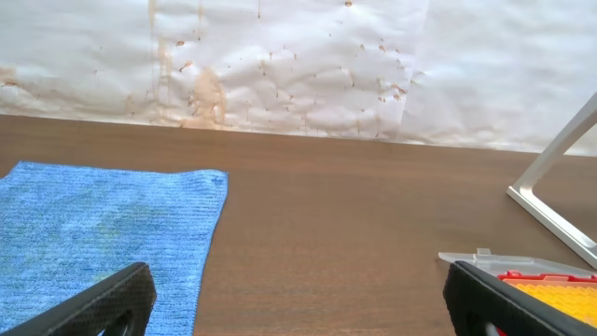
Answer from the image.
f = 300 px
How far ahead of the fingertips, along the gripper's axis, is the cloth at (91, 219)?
Looks like 19.4 centimeters.
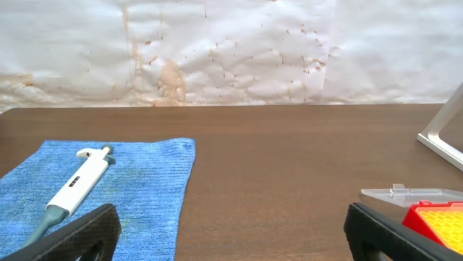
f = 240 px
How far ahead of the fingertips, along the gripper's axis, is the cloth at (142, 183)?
Looks like 20.1 centimeters.
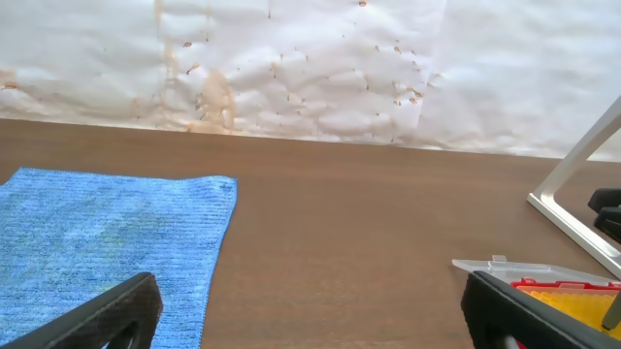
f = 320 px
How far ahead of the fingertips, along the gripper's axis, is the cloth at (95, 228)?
Looks like 19.3 centimeters.
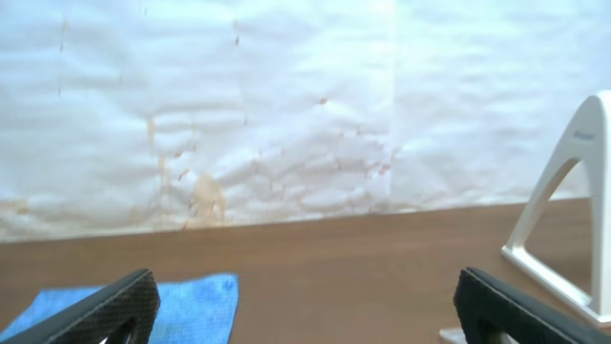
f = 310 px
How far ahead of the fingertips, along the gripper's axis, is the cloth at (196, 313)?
Looks like 20.3 centimeters.
